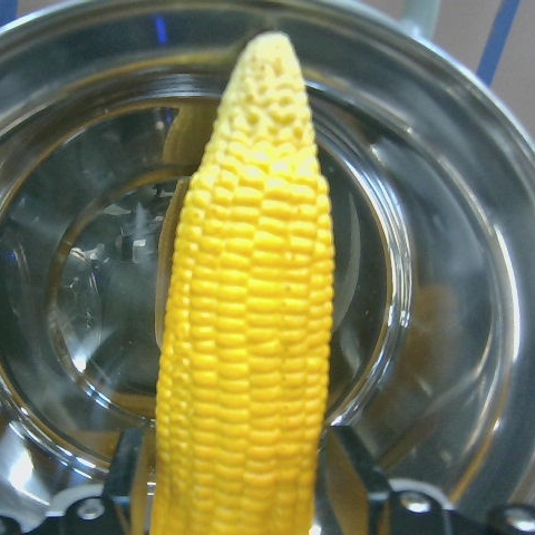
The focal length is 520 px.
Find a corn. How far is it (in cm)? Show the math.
Pixel: (242, 385)
Endpoints: (171, 280), (332, 291)
Size in the image = sqrt((332 - 171)^2 + (291 - 280)^2) = 161 px
True size ≈ 4.2 cm
Depth = focal length * true size / size in the image = 520 * 4.2 / 161 = 13.6 cm
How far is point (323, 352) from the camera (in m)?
0.135
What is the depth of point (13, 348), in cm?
23.3
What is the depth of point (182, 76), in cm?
15.2
